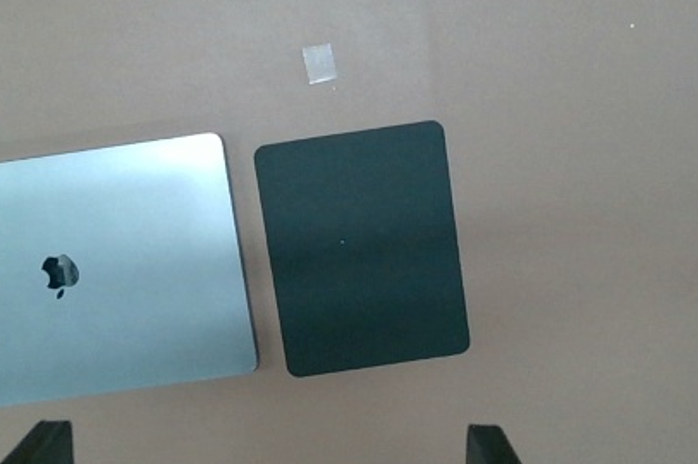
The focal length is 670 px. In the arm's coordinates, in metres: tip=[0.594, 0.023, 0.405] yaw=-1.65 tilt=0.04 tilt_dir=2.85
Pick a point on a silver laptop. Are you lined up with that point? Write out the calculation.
Silver laptop: at (79, 274)
Going straight down, the gripper lands at: (306, 197)
Error right in the image ≈ -0.195 m
Error up in the image ≈ -0.060 m
Image right, in the arm's axes = (cos(yaw), sin(yaw)) = (cos(-1.65), sin(-1.65)) = (-0.079, -0.997)
Image up, in the arm's axes = (-sin(yaw), cos(yaw)) = (0.997, -0.079)
Move = error right × image right + error up × image up = -0.195 × (-0.079, -0.997) + (-0.060) × (0.997, -0.079) = (-0.044, 0.199) m
Goal = tip + move = (0.594, 0.023) + (-0.044, 0.199) = (0.550, 0.222) m
Distance to move = √((-0.044)² + 0.199²) = 0.204 m
Lined up (within 0.02 m)? 0.204 ≥ 0.02, so no
